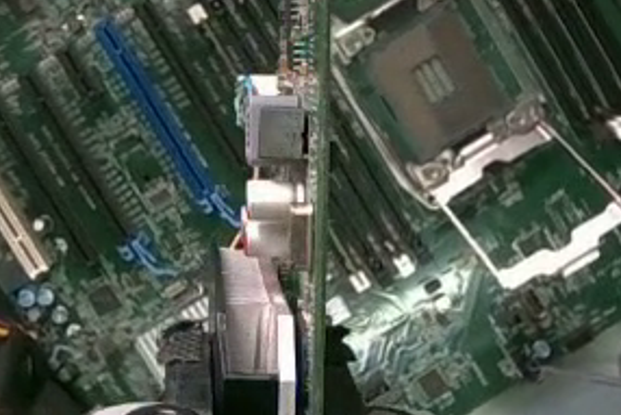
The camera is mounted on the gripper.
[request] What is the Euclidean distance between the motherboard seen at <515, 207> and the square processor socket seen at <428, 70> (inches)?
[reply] 3 inches
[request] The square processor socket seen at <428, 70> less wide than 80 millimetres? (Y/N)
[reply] Y
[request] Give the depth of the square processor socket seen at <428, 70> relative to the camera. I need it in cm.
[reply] 39 centimetres
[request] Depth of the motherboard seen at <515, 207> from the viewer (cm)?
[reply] 40 centimetres
